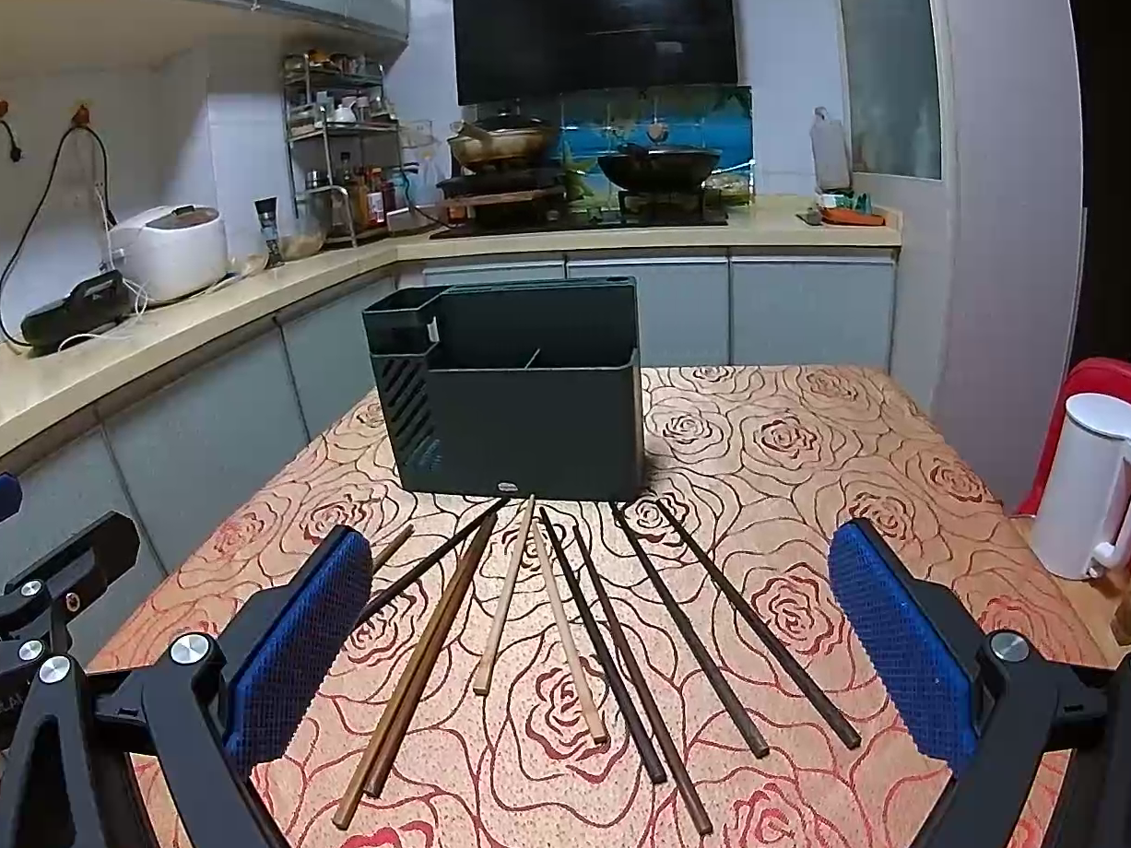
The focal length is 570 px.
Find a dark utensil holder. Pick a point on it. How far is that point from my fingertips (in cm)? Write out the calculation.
Where the fingertips would meet: pixel (605, 529), depth ≈ 12.9 cm
Dark utensil holder: pixel (511, 389), depth ≈ 41.8 cm
Ahead = object depth - fingertip depth = 41.8 - 12.9 = 28.9 cm
Right of the fingertips ≈ -6.7 cm
Down from the fingertips ≈ -2.4 cm
Total distance = √(ahead² + right² + down²) = √(28.9² + (-6.7)² + (-2.4)²) = 29.8 cm
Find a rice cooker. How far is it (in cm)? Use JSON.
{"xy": [172, 248], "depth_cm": 93.3}
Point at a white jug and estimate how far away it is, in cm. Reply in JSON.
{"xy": [1068, 547], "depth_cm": 54.0}
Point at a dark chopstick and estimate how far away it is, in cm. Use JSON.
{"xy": [782, 655], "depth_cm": 27.3}
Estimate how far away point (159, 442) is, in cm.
65.9
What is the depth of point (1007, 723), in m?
0.047
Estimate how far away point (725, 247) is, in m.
1.195
